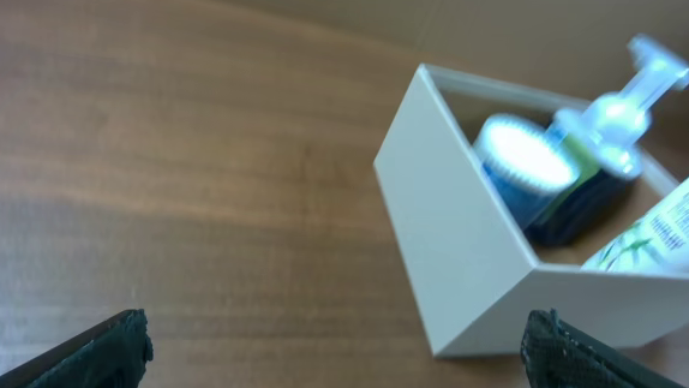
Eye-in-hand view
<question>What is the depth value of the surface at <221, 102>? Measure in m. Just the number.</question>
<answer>0.366</answer>
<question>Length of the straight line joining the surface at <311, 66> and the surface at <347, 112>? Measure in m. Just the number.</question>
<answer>0.092</answer>
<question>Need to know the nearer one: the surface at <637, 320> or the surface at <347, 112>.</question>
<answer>surface at <637, 320></answer>
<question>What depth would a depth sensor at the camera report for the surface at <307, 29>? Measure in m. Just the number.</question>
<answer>0.543</answer>
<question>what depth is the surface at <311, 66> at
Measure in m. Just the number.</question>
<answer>0.470</answer>
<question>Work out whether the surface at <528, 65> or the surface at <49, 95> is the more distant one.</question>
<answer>surface at <528, 65></answer>
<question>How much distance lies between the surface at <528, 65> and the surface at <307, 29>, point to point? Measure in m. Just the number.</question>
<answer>0.376</answer>
